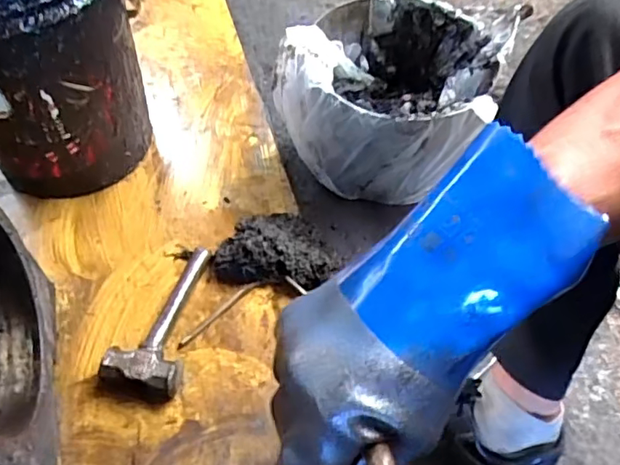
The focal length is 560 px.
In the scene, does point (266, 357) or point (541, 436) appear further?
point (266, 357)

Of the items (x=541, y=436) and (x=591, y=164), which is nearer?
(x=591, y=164)

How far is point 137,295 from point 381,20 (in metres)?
0.586

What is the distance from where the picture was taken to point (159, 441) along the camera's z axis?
670 mm

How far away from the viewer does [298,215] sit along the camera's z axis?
860mm

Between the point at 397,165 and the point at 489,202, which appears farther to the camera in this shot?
the point at 397,165

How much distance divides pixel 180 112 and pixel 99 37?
29.3 centimetres

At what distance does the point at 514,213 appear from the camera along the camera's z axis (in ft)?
0.837

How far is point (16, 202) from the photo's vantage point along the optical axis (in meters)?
0.878

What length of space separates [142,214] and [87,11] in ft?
1.023

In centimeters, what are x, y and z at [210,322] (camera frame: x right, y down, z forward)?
(-13.9, 12.4, 76.7)

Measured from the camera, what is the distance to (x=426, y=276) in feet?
0.842

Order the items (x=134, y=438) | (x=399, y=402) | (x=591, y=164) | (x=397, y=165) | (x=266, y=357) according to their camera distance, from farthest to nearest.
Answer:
(x=397, y=165) > (x=266, y=357) > (x=134, y=438) > (x=591, y=164) > (x=399, y=402)

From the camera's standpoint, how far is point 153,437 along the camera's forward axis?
2.210 ft

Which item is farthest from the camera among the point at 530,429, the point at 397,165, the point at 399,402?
the point at 397,165

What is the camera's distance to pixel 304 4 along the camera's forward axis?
4.149ft

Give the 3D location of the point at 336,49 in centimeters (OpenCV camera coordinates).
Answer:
(4.2, -29.6, 91.4)

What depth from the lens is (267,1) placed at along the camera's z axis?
1.239 metres

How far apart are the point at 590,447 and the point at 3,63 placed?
2.778ft

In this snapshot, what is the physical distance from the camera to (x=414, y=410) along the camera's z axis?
0.253m

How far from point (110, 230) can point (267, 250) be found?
0.258 m

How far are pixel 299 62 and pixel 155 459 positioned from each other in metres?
0.559

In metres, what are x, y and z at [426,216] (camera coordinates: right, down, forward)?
(0.054, -0.007, 0.264)
